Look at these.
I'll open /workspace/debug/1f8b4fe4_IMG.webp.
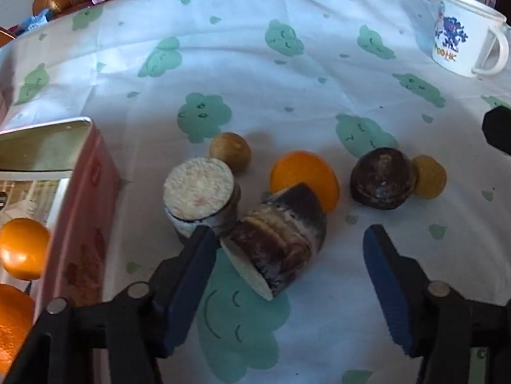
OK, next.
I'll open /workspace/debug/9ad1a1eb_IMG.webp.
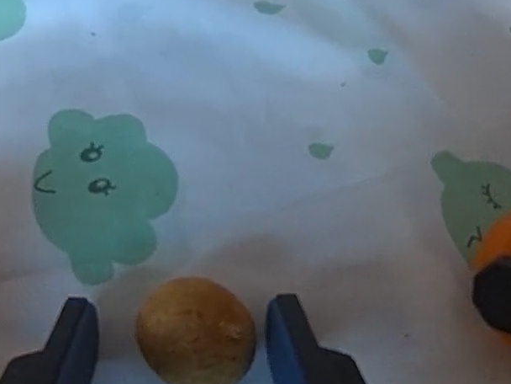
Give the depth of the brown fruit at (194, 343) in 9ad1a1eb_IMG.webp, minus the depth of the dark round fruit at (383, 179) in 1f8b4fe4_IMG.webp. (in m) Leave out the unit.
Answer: -0.061
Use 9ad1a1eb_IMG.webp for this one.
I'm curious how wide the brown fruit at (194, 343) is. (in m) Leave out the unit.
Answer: 0.028
